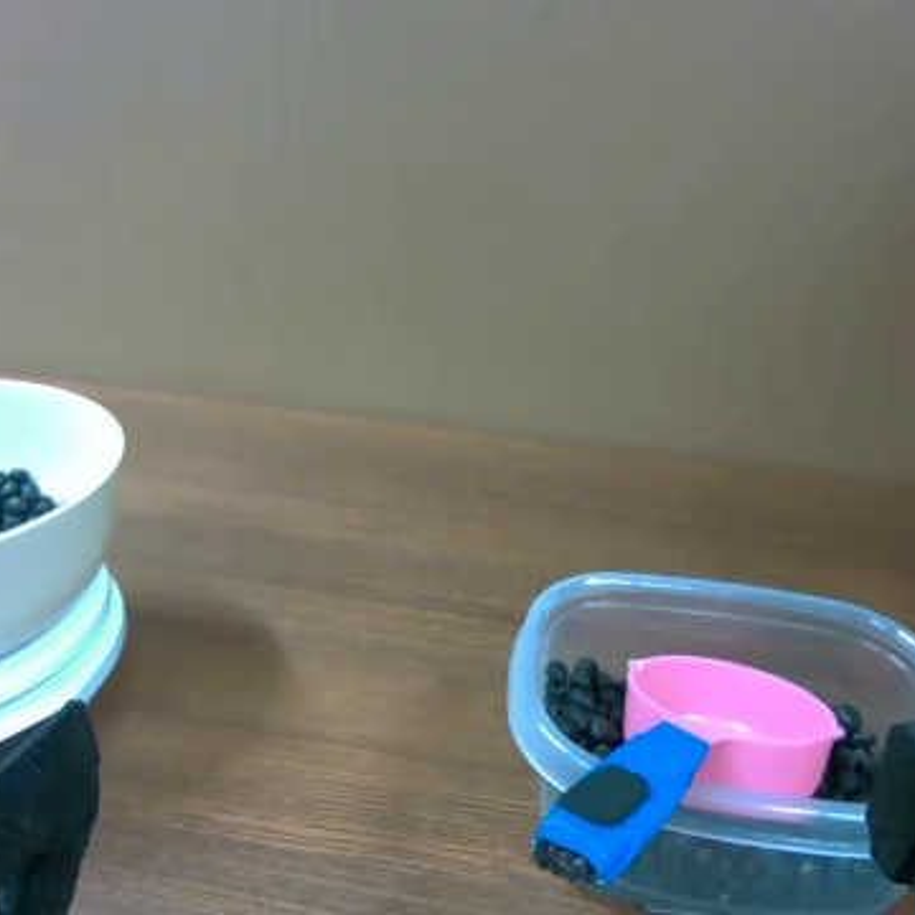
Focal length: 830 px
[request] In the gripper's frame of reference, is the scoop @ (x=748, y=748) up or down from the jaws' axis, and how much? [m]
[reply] down 0.122
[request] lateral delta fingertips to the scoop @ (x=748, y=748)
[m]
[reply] right 0.078
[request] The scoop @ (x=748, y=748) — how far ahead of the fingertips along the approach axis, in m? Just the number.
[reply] 0.128
